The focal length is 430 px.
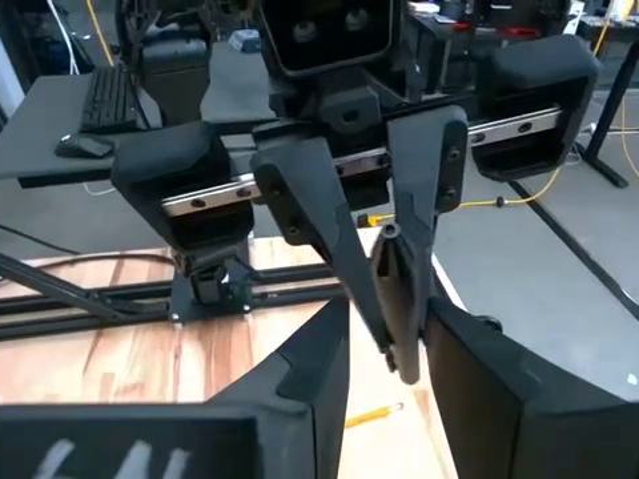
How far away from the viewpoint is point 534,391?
59 millimetres

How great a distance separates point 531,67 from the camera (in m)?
0.166

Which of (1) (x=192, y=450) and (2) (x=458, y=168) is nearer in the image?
(1) (x=192, y=450)

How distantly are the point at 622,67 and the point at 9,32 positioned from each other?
401.4 centimetres

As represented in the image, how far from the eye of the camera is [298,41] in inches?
6.33

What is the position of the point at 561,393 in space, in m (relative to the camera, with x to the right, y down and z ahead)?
(0.034, 0.022, 0.059)

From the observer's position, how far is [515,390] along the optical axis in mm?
60

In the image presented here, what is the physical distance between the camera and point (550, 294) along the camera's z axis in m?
2.019

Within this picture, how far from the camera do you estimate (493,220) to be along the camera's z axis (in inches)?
98.77

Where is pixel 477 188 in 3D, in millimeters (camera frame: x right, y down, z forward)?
(1047, -340, 2796)

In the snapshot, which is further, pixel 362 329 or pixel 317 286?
pixel 317 286

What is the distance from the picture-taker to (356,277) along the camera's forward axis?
5.98 inches

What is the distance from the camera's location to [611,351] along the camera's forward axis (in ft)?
5.757

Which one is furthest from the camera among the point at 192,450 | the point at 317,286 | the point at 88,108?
the point at 88,108

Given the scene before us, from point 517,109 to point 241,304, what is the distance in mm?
579

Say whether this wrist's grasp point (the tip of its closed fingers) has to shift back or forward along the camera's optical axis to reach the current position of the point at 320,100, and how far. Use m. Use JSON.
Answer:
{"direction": "forward", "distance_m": 0.063}

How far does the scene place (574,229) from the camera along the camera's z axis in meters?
2.439

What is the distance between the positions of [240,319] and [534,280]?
185.6 centimetres

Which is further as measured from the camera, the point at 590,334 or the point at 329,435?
the point at 590,334

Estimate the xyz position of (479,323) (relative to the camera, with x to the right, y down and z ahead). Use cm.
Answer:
(3.3, 1.7, 8.6)

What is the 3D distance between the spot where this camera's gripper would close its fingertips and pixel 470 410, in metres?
0.036

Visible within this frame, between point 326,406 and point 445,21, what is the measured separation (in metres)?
2.577

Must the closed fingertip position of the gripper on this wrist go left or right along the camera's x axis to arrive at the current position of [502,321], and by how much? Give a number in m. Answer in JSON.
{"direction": "right", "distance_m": 0.808}

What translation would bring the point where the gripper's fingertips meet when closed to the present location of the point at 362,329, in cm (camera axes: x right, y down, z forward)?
(5.1, 12.4, 57.7)

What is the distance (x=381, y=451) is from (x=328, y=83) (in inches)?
19.30

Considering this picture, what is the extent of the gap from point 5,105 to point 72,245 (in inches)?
52.68

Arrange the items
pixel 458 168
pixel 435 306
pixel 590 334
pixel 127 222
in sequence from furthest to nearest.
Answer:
1. pixel 127 222
2. pixel 590 334
3. pixel 458 168
4. pixel 435 306
